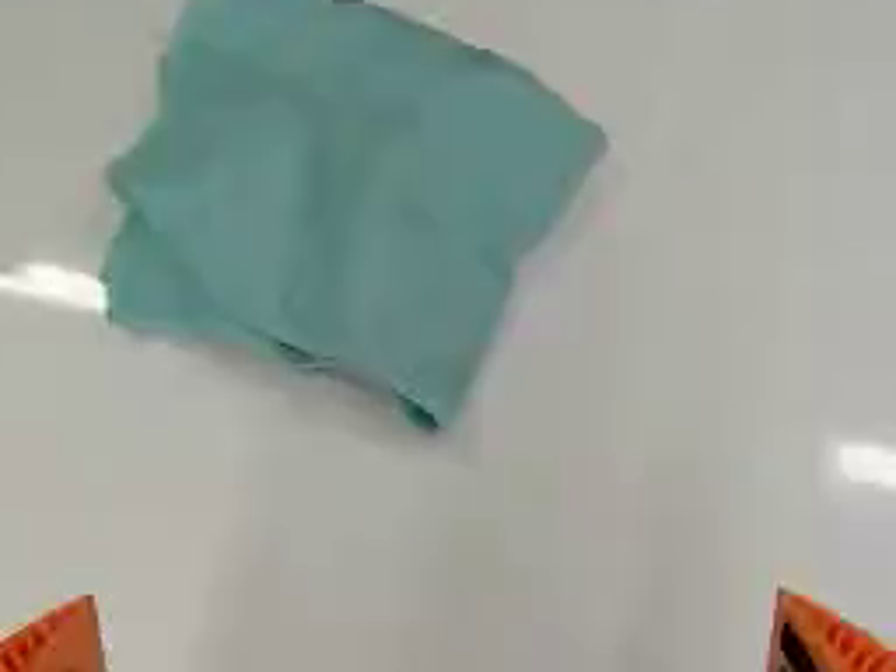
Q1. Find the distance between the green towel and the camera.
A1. The green towel sits about 38.5 cm away.

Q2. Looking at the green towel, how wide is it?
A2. Maybe 18.8 cm.

